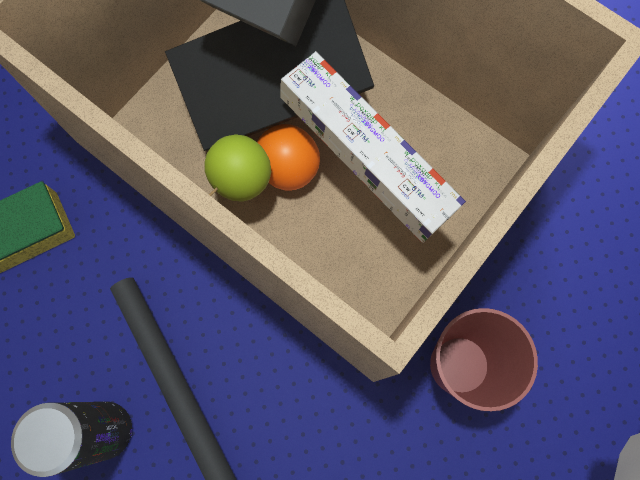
Seen from the camera, the box at <253, 68> lies further off than the can at <69, 436> by about 110 mm.
The range from the camera to pixel <524, 243> is 633 mm.
The direct distance between the cup at <485, 360> and the box at <253, 68> works out to 353 mm.
